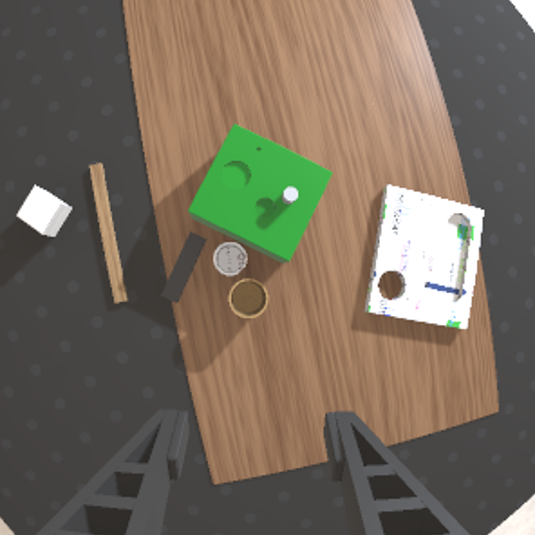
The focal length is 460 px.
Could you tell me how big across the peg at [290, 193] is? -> 0.013 meters
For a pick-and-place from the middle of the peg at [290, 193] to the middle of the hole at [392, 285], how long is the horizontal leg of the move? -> 0.140 meters
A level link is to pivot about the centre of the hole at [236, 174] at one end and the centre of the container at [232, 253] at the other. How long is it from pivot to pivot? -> 0.076 meters
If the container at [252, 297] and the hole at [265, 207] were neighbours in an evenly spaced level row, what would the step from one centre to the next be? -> 0.085 meters
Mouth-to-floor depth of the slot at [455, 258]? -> 0.009 meters
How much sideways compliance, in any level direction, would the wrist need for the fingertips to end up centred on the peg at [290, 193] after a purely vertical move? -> 0.122 meters
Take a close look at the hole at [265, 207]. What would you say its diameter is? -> 0.019 meters
